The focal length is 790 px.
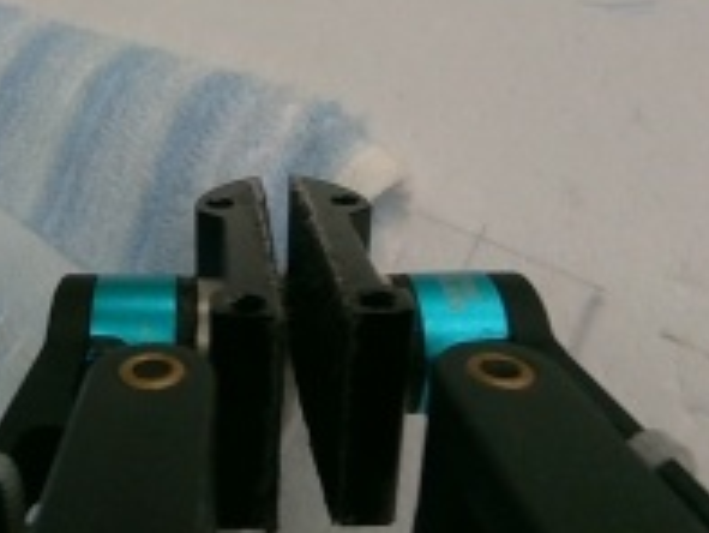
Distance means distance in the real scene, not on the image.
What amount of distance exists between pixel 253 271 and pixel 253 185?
0.02m

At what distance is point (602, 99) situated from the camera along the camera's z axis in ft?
0.50

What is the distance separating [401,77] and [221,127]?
0.04 meters

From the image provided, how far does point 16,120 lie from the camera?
0.417 ft

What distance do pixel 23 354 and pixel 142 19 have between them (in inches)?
3.50

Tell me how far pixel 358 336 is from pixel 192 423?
2.1 cm

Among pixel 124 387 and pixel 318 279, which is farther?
pixel 318 279

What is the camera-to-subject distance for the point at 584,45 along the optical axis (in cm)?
16.0

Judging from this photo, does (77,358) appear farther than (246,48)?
No

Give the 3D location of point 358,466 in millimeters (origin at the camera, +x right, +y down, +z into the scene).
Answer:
(0, 20, 82)

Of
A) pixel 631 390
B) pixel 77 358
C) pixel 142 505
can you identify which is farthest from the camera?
pixel 631 390

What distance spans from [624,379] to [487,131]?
0.161 ft

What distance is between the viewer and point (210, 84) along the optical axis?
13.1cm

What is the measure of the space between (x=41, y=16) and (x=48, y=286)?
0.08 meters

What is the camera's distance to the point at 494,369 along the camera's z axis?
0.07 meters

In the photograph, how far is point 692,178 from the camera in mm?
145

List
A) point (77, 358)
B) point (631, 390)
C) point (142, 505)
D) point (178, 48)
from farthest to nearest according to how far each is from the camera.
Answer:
1. point (178, 48)
2. point (631, 390)
3. point (77, 358)
4. point (142, 505)

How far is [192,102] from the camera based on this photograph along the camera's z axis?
0.13m

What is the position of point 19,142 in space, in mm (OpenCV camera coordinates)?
(-56, -21, 124)

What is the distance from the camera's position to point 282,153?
123mm

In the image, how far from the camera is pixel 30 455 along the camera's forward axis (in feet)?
0.21

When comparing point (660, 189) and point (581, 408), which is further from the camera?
point (660, 189)

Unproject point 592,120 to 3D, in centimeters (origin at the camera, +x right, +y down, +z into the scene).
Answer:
(4.1, -2.7, 15.0)
